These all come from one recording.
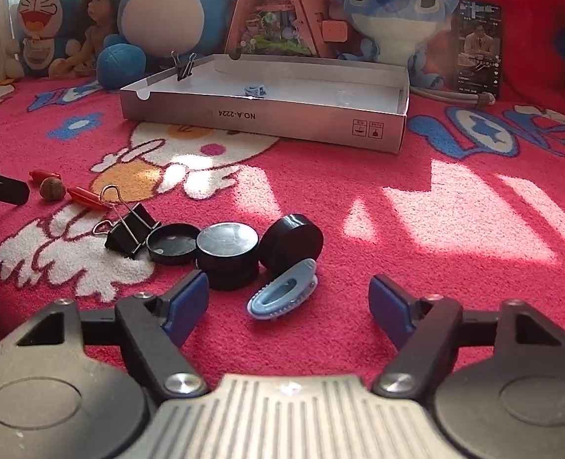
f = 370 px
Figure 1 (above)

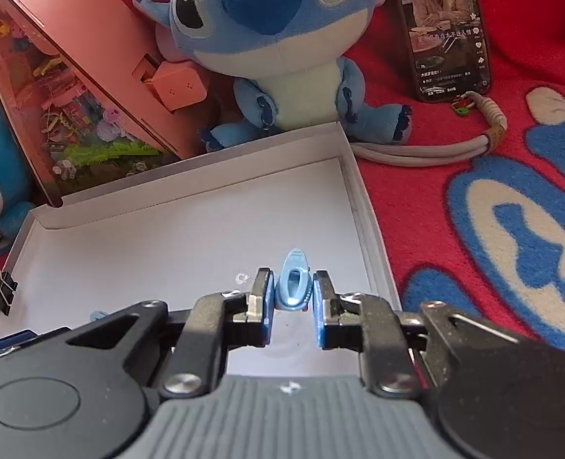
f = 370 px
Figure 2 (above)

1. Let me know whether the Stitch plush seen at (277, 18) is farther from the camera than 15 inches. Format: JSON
{"result": false}
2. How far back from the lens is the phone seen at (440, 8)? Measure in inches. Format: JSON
{"result_in": 10}
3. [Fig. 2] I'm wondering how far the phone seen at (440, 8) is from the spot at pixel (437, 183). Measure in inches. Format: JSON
{"result_in": 6}
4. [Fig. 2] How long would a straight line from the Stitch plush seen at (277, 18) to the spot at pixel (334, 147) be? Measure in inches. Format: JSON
{"result_in": 4}
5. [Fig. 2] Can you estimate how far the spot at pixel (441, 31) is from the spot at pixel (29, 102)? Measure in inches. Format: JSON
{"result_in": 14}
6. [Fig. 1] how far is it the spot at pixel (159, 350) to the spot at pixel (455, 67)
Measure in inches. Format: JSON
{"result_in": 23}
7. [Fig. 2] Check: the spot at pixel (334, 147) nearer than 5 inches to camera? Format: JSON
{"result": false}
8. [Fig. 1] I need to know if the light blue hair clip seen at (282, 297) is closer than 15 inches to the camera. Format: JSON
{"result": true}
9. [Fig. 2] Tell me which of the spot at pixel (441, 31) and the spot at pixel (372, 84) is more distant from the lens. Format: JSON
{"result": "spot at pixel (372, 84)"}
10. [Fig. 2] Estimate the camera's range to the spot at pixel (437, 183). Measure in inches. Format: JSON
{"result_in": 9}
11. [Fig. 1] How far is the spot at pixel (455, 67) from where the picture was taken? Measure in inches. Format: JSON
{"result_in": 19}
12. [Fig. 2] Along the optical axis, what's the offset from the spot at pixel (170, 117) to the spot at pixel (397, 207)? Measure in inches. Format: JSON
{"result_in": -2}
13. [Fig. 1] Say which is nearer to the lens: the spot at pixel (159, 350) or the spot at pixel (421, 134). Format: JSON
{"result": "spot at pixel (159, 350)"}
